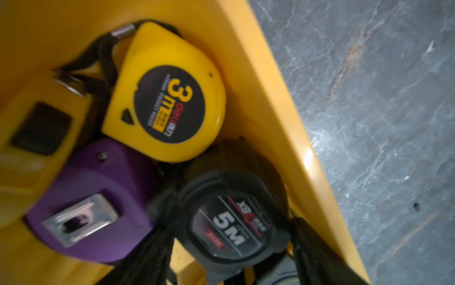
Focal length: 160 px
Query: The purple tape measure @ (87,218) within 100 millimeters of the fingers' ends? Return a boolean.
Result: True
